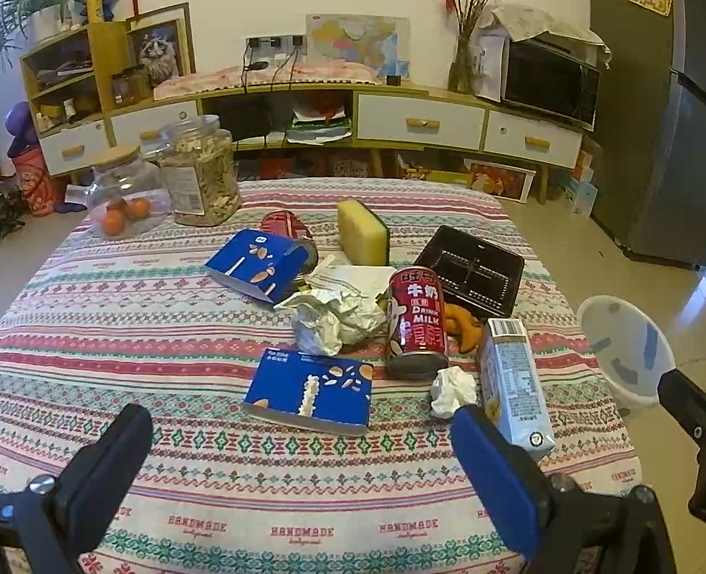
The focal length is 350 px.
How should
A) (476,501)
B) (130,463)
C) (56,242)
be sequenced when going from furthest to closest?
(56,242) → (476,501) → (130,463)

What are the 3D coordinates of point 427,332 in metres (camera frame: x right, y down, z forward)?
(0.058, 0.034, 0.268)

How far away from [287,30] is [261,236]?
3.971 ft

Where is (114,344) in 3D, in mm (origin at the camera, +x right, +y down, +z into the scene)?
(-234, 55, 290)

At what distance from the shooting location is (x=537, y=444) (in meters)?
0.19

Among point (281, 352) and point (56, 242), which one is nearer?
point (281, 352)

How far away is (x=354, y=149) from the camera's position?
1268 millimetres

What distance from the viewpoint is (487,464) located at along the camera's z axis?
88 mm

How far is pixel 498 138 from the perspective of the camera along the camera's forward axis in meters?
1.18

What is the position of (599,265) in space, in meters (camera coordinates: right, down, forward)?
(0.923, -0.093, 1.080)

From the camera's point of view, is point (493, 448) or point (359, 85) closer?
point (493, 448)

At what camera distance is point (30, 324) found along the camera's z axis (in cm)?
29.6

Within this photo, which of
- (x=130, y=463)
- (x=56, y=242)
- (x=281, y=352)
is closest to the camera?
(x=130, y=463)

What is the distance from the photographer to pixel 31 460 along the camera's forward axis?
17.4 cm

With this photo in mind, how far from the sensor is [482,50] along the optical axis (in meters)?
1.08

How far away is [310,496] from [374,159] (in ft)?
4.01

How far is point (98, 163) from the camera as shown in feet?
1.27

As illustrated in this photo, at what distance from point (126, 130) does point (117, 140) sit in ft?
0.19

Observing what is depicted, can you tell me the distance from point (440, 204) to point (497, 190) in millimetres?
972

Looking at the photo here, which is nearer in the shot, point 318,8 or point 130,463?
point 130,463

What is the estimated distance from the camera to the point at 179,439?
0.736 ft

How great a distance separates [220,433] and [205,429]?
1.3 cm

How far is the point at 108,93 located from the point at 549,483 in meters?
1.51
